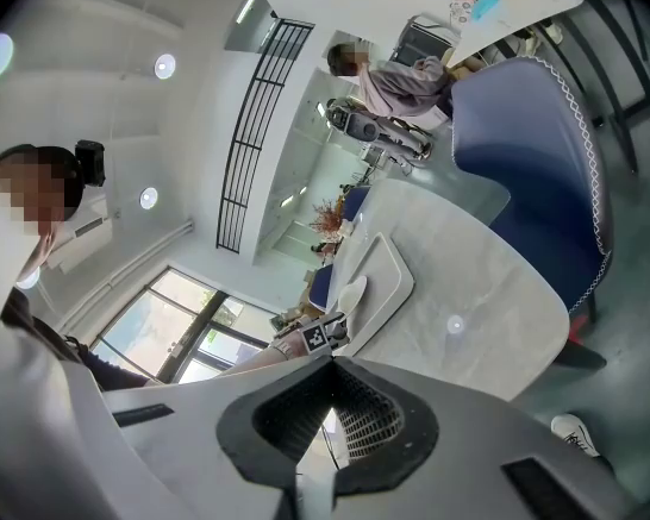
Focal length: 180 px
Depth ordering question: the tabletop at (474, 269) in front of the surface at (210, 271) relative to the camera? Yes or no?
Yes
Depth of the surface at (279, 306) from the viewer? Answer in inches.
Roughly 168.8 inches
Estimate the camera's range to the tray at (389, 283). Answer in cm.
Roughly 35.9 centimetres
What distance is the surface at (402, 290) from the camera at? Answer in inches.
Roughly 11.5 inches
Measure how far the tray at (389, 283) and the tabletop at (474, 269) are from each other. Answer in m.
Roughly 0.186 metres
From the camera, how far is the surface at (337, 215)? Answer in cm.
Roughly 99.0 centimetres
